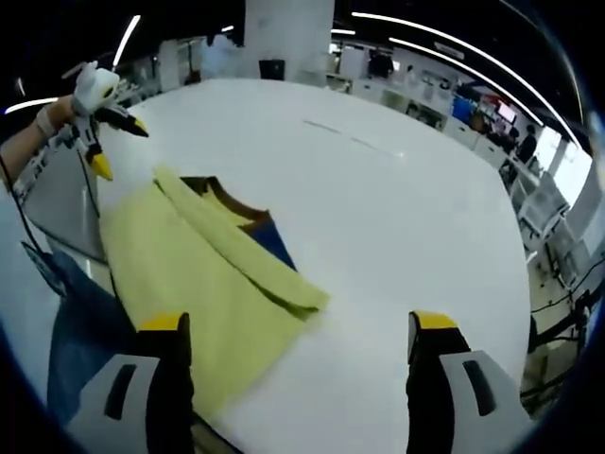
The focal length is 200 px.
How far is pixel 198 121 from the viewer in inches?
20.84

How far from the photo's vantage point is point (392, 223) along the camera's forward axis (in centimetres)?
27.2

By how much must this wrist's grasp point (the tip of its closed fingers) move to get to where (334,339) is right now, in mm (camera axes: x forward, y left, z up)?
(38, -22, -49)

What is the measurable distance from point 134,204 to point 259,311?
281 mm

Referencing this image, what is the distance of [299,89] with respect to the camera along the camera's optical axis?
2.978 ft

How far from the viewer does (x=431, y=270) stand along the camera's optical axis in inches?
8.67

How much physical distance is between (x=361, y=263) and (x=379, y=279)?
0.095 ft

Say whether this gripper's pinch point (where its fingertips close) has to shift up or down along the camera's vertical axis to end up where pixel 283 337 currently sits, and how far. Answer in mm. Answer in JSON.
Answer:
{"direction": "down", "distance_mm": 42}

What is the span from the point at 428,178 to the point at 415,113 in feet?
13.831

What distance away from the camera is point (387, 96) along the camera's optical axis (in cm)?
187.0

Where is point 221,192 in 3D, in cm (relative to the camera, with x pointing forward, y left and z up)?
(28.5, 11.6, 5.4)

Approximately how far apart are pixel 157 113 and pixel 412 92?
2.332 metres

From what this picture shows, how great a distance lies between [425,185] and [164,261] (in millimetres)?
474

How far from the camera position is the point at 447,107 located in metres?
1.430

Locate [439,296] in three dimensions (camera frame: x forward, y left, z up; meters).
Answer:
(0.195, -0.176, -0.085)

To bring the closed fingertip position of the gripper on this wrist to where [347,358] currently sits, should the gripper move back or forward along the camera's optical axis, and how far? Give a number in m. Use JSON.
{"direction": "forward", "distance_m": 0.025}

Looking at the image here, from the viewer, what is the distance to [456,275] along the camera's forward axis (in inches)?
8.44

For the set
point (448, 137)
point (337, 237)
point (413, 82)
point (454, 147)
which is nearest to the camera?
point (337, 237)

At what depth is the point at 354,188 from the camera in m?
0.321

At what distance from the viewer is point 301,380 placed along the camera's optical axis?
0.452ft

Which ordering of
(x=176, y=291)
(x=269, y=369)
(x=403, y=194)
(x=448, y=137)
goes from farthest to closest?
(x=448, y=137)
(x=403, y=194)
(x=176, y=291)
(x=269, y=369)

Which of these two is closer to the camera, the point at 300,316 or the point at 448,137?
the point at 300,316

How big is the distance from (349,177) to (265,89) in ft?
2.926

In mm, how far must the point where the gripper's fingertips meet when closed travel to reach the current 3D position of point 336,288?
80

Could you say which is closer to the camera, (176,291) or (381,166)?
(176,291)

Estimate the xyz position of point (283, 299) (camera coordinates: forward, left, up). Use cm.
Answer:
(18.3, 1.5, -6.8)

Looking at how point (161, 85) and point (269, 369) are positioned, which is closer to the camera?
point (269, 369)
